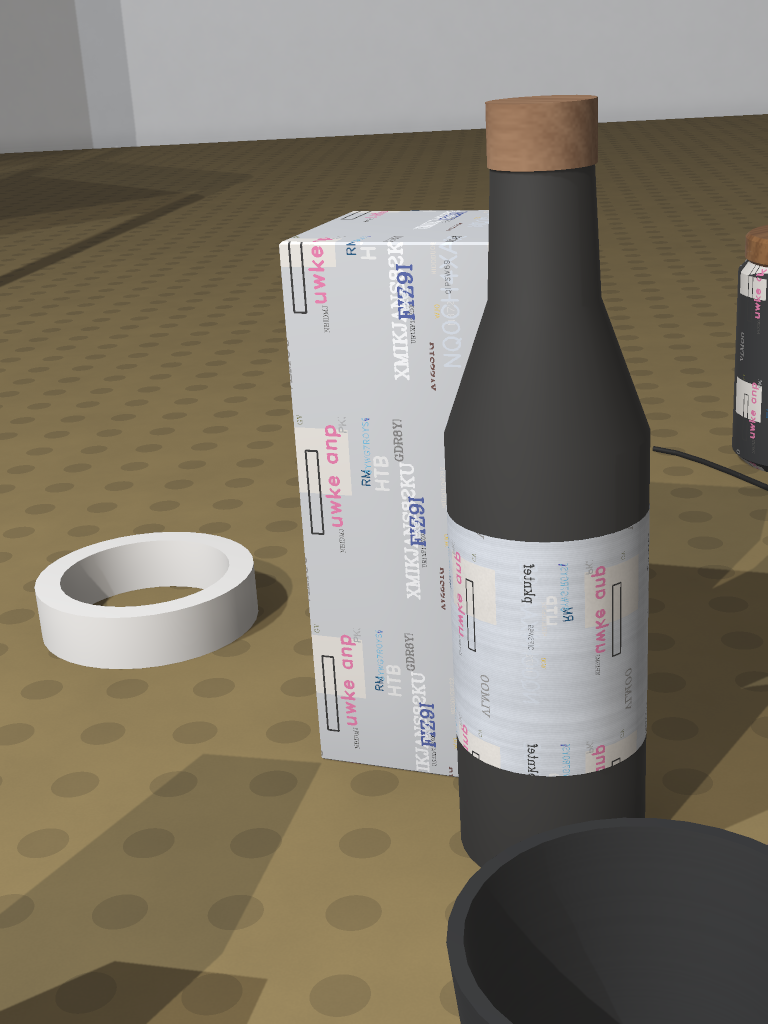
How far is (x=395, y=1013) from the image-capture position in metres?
0.37

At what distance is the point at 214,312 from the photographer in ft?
4.11

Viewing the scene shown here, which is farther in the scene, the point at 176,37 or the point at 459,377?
the point at 176,37

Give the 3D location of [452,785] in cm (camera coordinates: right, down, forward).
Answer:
(2.4, 9.6, 47.1)

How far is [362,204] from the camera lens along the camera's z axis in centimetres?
189.4

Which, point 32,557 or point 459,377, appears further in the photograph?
point 32,557

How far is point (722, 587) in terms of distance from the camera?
2.014ft

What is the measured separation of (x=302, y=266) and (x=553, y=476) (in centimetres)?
11.6

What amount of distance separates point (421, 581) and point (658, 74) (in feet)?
8.71

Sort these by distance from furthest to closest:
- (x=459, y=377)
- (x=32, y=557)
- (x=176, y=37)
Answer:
(x=176, y=37) → (x=32, y=557) → (x=459, y=377)

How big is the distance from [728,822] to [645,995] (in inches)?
6.96

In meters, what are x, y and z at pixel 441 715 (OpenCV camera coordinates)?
(0.020, 0.071, 0.468)

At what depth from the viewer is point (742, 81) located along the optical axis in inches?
112.33

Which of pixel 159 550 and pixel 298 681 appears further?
pixel 159 550

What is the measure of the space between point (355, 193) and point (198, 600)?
1.53 metres

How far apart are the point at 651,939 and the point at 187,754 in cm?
26.3

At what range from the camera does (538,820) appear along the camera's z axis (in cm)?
40.5

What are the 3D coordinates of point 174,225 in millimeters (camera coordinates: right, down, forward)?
(-282, -385, 1805)

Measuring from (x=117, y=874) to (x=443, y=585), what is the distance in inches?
5.57

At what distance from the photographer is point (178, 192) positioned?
7.056ft

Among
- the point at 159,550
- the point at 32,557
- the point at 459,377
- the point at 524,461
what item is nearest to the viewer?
the point at 524,461

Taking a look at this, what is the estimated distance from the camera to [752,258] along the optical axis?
728 millimetres

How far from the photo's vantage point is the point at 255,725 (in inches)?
20.42
